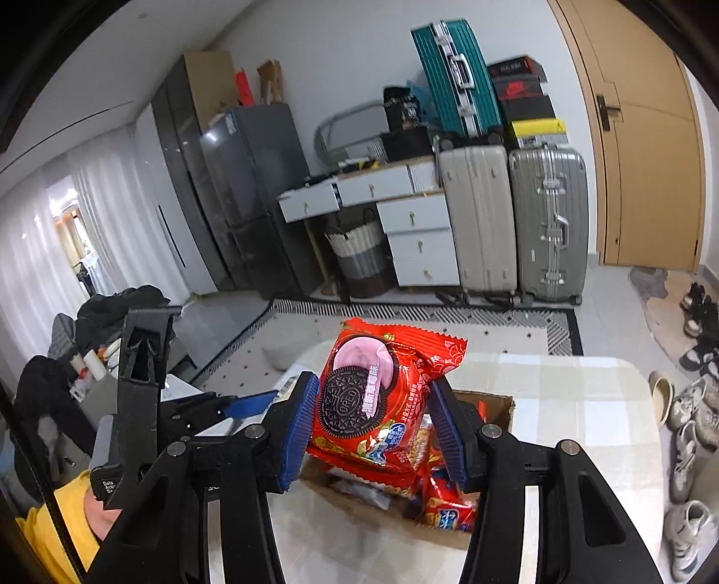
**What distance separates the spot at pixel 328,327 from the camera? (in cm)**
Roughly 175.3 cm

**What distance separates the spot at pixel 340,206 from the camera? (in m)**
Roughly 1.563 m

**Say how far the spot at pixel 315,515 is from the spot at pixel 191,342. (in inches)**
Roughly 97.3 in

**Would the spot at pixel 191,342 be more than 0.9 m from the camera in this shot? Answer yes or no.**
Yes

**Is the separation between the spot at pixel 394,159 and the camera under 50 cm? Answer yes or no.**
No

